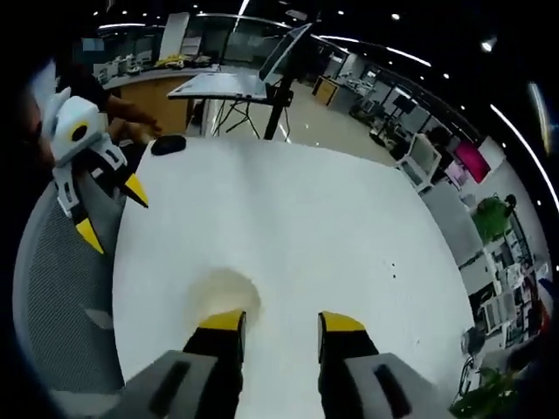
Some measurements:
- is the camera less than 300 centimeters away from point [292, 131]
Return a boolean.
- true
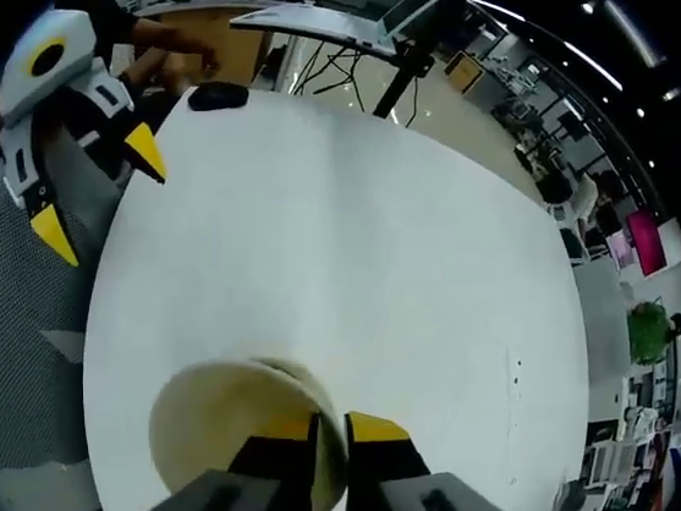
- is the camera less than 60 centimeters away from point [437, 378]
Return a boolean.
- true
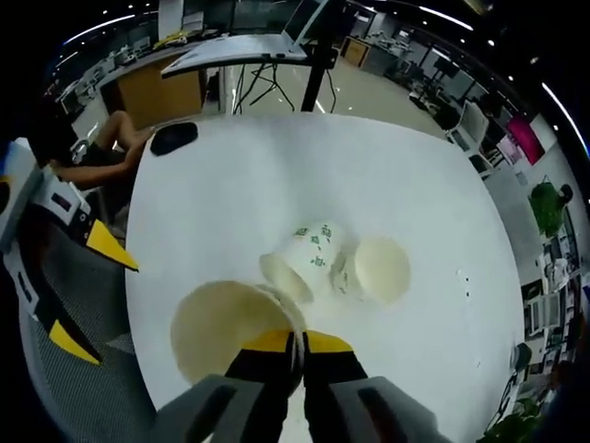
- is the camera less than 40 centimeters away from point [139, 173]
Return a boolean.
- true
